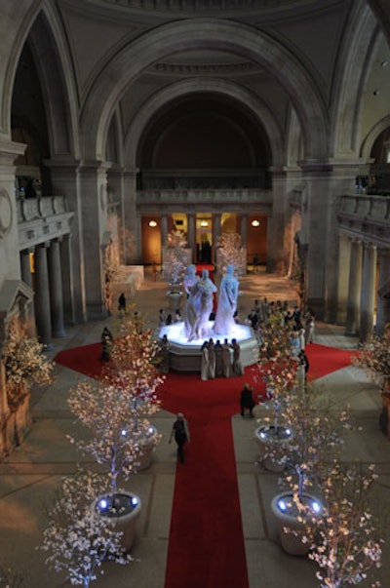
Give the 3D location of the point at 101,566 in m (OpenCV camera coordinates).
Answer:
(-1.69, 4.92, 9.73)

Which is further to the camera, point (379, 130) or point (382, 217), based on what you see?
point (379, 130)

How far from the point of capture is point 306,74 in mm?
25766

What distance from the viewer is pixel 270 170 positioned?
40.4 metres

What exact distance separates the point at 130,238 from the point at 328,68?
2132cm

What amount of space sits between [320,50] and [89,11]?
1069cm

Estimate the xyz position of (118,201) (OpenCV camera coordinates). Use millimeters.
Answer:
(-5693, -6889, 39969)

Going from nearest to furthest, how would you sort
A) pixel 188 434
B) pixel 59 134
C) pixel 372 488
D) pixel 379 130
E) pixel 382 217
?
1. pixel 372 488
2. pixel 188 434
3. pixel 382 217
4. pixel 59 134
5. pixel 379 130

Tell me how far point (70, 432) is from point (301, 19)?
21074mm

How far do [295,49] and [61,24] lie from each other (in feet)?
35.6

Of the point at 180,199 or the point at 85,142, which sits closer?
the point at 85,142

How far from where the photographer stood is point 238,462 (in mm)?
13383

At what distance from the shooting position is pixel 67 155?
84.0 feet

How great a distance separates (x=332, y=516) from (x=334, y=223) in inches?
811

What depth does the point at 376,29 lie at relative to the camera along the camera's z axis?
74.7 feet

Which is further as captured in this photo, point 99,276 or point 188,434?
point 99,276

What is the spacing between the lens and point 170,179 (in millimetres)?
49375

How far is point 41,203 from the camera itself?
2158 centimetres

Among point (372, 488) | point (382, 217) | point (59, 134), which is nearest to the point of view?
point (372, 488)

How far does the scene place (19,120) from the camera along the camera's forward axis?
91.4 feet

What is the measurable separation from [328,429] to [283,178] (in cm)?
3209

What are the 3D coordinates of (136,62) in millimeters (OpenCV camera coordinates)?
(-2856, -11187, 26016)

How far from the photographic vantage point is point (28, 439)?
14711 mm
